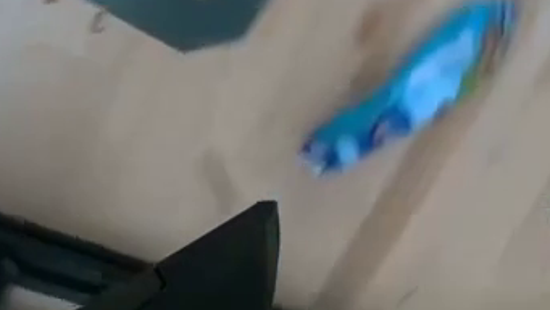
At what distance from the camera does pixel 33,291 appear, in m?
Roughly 0.260 m from the viewpoint.
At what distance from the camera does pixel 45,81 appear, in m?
Roughly 0.241 m from the viewpoint.
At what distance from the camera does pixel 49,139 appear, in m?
Roughly 0.250 m from the viewpoint.
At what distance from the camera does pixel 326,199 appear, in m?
Roughly 0.280 m from the viewpoint.
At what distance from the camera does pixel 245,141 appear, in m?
Roughly 0.263 m from the viewpoint.
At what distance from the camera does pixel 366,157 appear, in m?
Roughly 0.275 m from the viewpoint.
